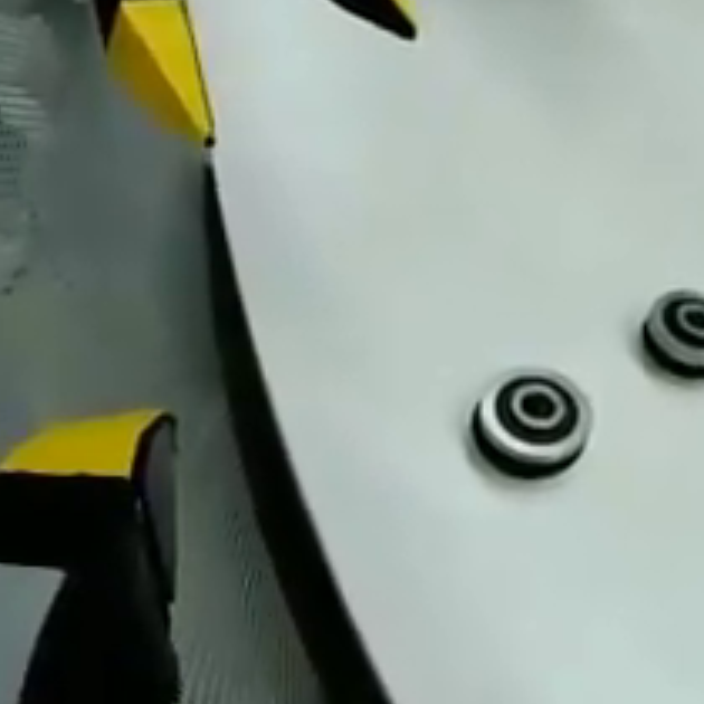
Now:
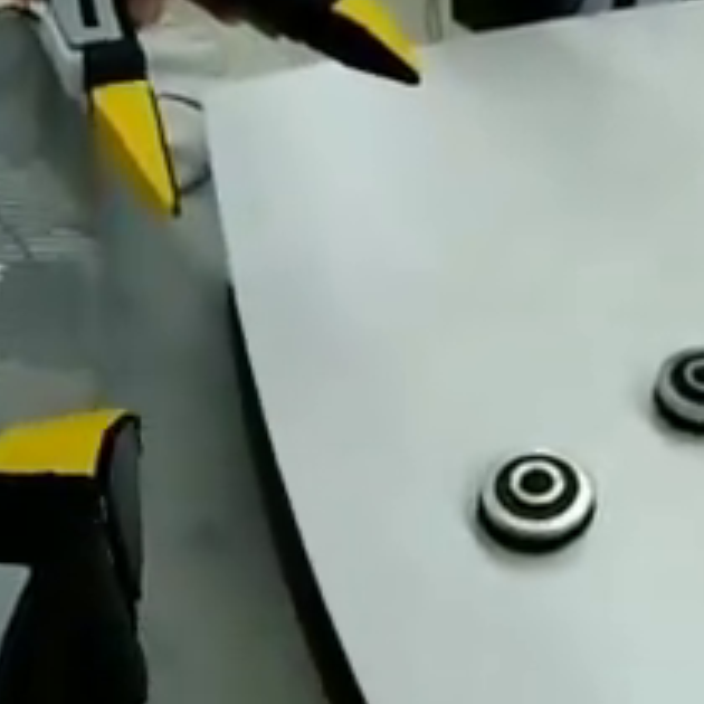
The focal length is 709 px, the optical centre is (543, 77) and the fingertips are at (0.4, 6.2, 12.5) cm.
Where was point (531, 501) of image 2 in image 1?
[530, 424]
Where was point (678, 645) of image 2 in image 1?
[663, 586]
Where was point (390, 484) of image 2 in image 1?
[379, 392]
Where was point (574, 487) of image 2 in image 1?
[573, 414]
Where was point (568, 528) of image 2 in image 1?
[563, 455]
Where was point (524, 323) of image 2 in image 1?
[513, 244]
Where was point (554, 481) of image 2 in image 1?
[555, 406]
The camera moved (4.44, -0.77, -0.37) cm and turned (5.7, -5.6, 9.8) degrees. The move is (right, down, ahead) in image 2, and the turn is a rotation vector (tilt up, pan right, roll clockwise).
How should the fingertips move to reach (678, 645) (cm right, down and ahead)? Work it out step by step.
Same point in image 1: (663, 586)
Lens distortion: too large to triangulate
Depth: about 17.6 cm
Right of the camera: about 4.5 cm
Down from the camera: about 18.8 cm
Offset = (right, down, depth) - fingertips = (4.5, 18.8, 17.6) - (0.4, 6.2, 12.5) = (4.1, 12.6, 5.1) cm
Between the fingers? no
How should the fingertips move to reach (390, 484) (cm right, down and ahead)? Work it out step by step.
Same point in image 1: (379, 392)
Lens distortion: too large to triangulate
Depth: about 24.1 cm
Right of the camera: about -6.0 cm
Down from the camera: about 15.9 cm
Offset = (right, down, depth) - fingertips = (-6.0, 15.9, 24.1) - (0.4, 6.2, 12.5) = (-6.4, 9.7, 11.6) cm
Between the fingers? no
